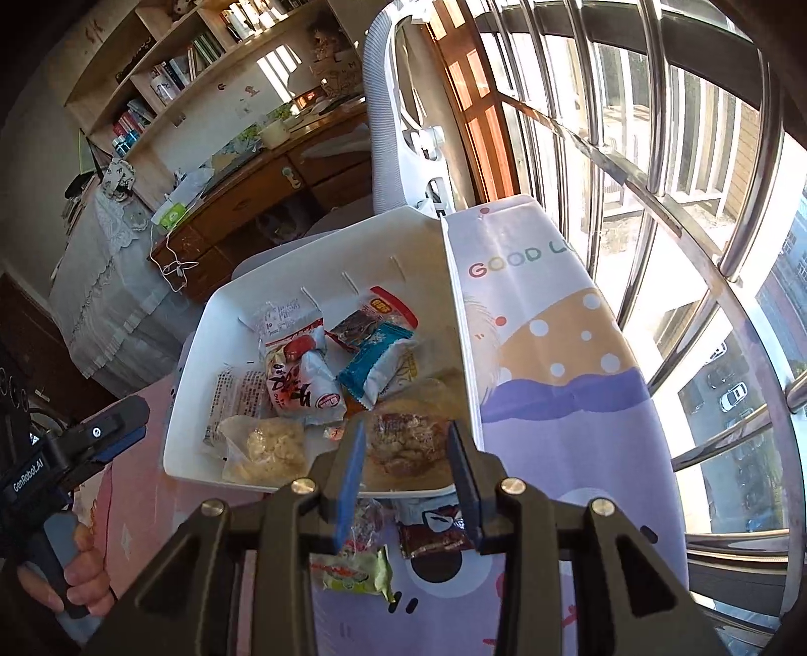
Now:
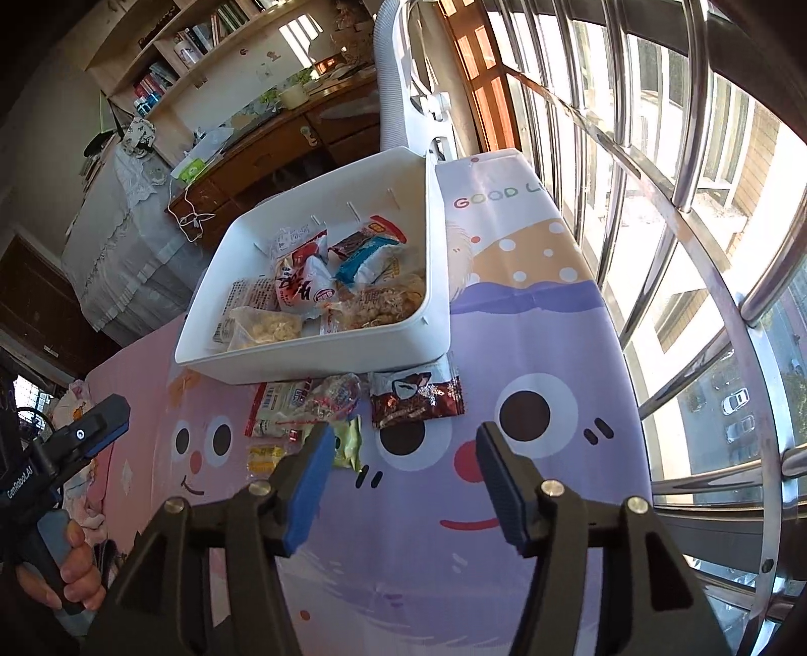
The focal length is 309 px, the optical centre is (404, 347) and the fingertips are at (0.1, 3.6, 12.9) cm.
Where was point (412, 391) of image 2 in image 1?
[447, 523]
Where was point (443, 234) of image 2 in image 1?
[465, 321]
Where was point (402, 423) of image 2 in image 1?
[436, 553]
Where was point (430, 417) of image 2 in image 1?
[468, 548]
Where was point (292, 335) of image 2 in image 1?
[295, 453]
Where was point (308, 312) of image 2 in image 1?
[310, 416]
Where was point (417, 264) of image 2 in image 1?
[437, 363]
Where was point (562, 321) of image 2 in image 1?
[607, 423]
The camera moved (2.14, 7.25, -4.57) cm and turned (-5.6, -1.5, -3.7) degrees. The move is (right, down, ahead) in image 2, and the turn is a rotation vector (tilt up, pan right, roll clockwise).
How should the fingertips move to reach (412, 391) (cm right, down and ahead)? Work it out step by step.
Same point in image 1: (447, 523)
Lens distortion: too large to triangulate
Depth by eye ~ 24.8 cm
Right of the camera = (x - centre x) * depth / focal length = (412 - 404) * 24.8 / 309 = 0.6 cm
Down from the camera = (y - centre y) * depth / focal length = (391 - 347) * 24.8 / 309 = 3.5 cm
From the fingertips = (right, down, depth) - fingertips = (0.6, 3.5, 24.8) - (0.1, 3.6, 12.9) = (0.5, -0.1, 11.9) cm
Between the fingers? no
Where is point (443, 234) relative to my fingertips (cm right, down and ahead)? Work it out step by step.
Same point in image 1: (465, 321)
Lens distortion: too large to triangulate
Depth by eye ~ 30.4 cm
Right of the camera ~ 4.0 cm
Down from the camera ~ -11.6 cm
From the fingertips = (right, down, depth) - fingertips = (4.0, -11.6, 30.4) - (0.1, 3.6, 12.9) = (3.9, -15.2, 17.5) cm
Between the fingers? no
